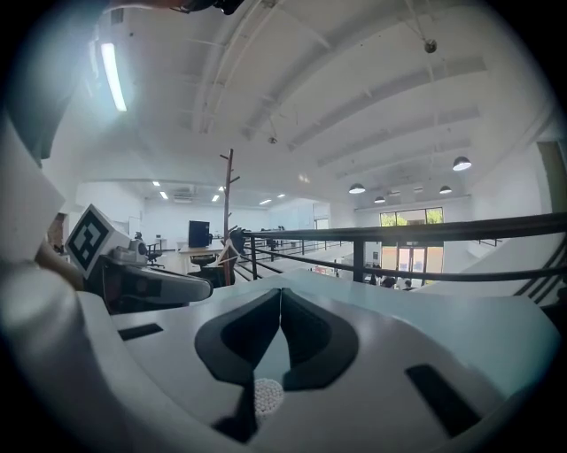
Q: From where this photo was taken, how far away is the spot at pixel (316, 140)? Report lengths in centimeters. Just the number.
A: 351
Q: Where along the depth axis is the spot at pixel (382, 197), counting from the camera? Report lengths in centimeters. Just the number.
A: 487
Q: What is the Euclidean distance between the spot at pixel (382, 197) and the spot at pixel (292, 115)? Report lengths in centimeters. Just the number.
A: 475
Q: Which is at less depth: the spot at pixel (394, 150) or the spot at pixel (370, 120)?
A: spot at pixel (370, 120)
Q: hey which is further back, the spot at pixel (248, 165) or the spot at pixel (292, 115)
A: spot at pixel (248, 165)
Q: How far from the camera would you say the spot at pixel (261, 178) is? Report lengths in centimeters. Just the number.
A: 371
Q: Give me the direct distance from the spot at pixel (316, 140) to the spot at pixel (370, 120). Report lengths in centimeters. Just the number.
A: 157
